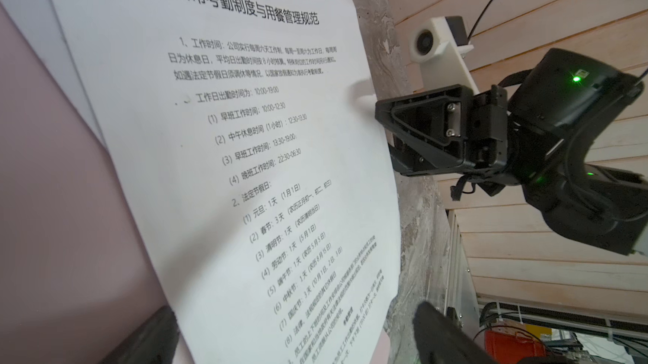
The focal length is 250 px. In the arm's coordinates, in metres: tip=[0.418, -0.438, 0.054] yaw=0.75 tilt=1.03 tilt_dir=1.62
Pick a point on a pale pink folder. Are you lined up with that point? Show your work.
Pale pink folder: pixel (21, 177)
Where the gripper would land, going straight down: (235, 304)
Offset right in the picture ≈ -0.077 m
Offset up in the picture ≈ 0.043 m
Picture right, in the arm's axes = (cos(yaw), sin(yaw)) = (cos(0.75), sin(0.75)) = (0.732, 0.682)
Picture up, in the arm's axes = (-sin(yaw), cos(yaw)) = (-0.682, 0.732)
Move = offset right × picture right + offset up × picture up = -0.077 × (0.732, 0.682) + 0.043 × (-0.682, 0.732) = (-0.086, -0.021) m
Target = tip + move = (0.418, -0.438) + (-0.086, -0.021) = (0.332, -0.459) m
Length of the move = √((-0.086)² + (-0.021)²) = 0.089 m
Lined up (within 0.02 m)? 0.089 ≥ 0.02, so no
